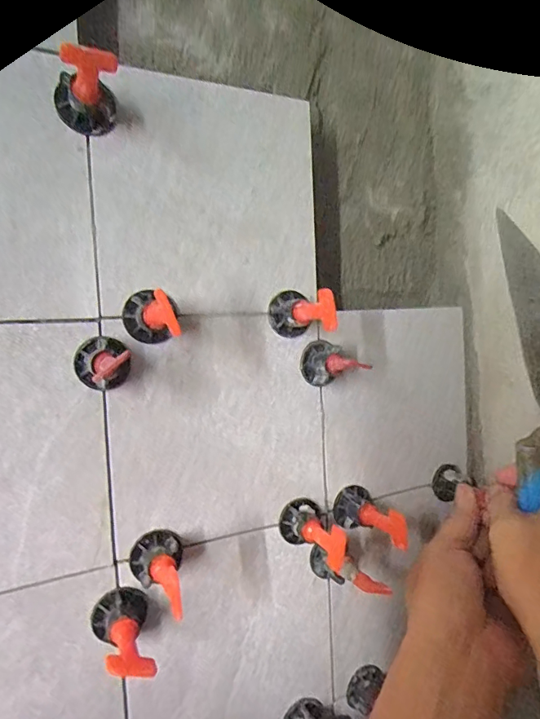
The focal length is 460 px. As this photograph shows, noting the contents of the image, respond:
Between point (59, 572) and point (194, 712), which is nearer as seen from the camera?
point (59, 572)

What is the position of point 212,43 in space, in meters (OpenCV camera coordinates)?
(-0.040, -0.222, 0.323)

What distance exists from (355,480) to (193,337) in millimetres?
167

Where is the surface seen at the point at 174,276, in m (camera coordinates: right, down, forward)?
(-0.059, -0.052, 0.287)

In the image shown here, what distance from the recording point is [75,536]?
268mm

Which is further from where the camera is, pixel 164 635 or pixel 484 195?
pixel 484 195

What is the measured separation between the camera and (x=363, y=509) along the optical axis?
332 mm

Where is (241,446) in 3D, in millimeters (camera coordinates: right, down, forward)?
(-20, 59, 311)

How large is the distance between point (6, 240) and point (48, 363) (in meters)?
0.070

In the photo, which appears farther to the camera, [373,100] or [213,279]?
[373,100]

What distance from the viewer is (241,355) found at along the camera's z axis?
1.016 feet

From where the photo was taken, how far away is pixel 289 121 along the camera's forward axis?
31.9 cm

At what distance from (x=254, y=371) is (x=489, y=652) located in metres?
0.220

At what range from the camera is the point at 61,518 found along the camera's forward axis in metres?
0.264

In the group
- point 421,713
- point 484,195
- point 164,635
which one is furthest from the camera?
point 484,195

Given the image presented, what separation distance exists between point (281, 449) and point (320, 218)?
0.604 feet

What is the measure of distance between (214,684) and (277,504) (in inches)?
4.94

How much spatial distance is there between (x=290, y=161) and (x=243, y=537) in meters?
0.263

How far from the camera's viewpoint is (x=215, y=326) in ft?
0.993

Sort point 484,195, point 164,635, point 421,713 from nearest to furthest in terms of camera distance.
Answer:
point 421,713 → point 164,635 → point 484,195

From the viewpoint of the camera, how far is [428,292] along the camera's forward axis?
423 mm

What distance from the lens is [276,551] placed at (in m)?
0.325

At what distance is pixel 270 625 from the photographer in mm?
325
